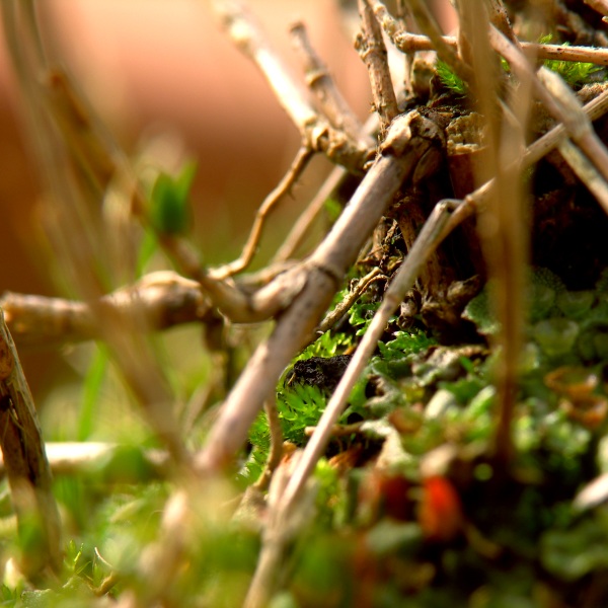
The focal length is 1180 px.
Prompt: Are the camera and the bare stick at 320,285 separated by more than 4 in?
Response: yes

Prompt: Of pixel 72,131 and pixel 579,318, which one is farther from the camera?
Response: pixel 579,318

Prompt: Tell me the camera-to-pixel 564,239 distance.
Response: 6.3 in

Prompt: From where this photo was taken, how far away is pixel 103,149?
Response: 4.5 in

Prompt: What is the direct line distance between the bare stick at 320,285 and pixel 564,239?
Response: 1.5 in

